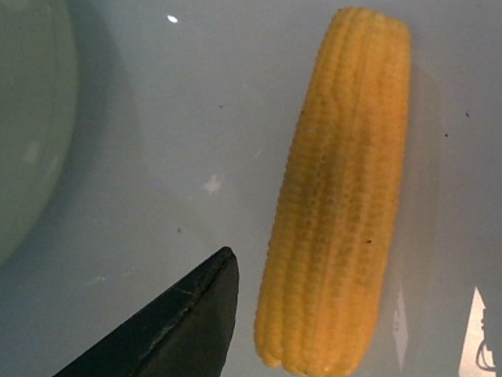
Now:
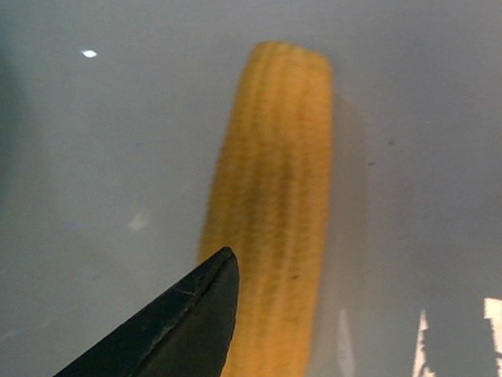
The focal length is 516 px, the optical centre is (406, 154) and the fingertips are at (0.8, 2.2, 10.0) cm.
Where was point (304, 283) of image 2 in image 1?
[376, 249]
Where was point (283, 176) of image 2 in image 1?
[360, 141]
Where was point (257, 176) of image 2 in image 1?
[336, 140]
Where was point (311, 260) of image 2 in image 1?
[384, 226]
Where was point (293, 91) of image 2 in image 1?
[373, 57]
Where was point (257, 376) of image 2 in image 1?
[328, 334]
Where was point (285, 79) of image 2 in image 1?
[366, 45]
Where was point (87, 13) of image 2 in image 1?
out of view
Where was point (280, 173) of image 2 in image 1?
[358, 138]
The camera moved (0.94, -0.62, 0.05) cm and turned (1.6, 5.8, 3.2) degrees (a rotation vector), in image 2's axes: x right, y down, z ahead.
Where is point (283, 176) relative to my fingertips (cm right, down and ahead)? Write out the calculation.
Same point in image 1: (360, 141)
Lens distortion: small
Corrected for the turn = (360, 141) rotated by (-1.6, -5.8, -3.2) degrees = (306, 159)
Disparity in x = 306 − 283 = 23 px
Pixels from centre = 306 − 406 = -100 px
Depth = (focal length × move right − pixels from centre × move ahead) ÷ disparity = (516 × 0.94 − (-100) × 0.05) ÷ 23 = (485.04 − (-5)) ÷ 23 = 490.04 ÷ 23 = 21.3 cm
Right of the camera = (x − centre x) × depth ÷ focal length = (283 − 406) × 21.3 ÷ 516 = -5.1 cm
Down from the camera = (y − centre y) × depth ÷ focal length = (176 − 154) × 21.3 ÷ 516 = 0.9 cm
Offset = (right, down, depth) − fingertips = (-5.1, 0.9, 21.3) − (0.8, 2.2, 10.0) = (-5.9, -1.3, 11.3) cm
Would closing now pinch that exact spot? no
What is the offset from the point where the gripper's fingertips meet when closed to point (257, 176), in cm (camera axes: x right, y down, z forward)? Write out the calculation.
Same point in image 1: (336, 140)
Lens distortion: small
Corrected for the turn = (336, 140) rotated by (-1.6, -5.8, -3.2) degrees = (282, 160)
Disparity in x = 282 − 257 = 25 px
Pixels from centre = 282 − 406 = -124 px
Depth = (focal length × move right − pixels from centre × move ahead) ÷ disparity = (516 × 0.94 − (-124) × 0.05) ÷ 25 = (485.04 − (-6.2)) ÷ 25 = 491.24 ÷ 25 = 19.6 cm
Right of the camera = (x − centre x) × depth ÷ focal length = (257 − 406) × 19.6 ÷ 516 = -5.7 cm
Down from the camera = (y − centre y) × depth ÷ focal length = (176 − 154) × 19.6 ÷ 516 = 0.8 cm
Offset = (right, down, depth) − fingertips = (-5.7, 0.8, 19.6) − (0.8, 2.2, 10.0) = (-6.5, -1.4, 9.6) cm
Would closing now pinch that exact spot? no
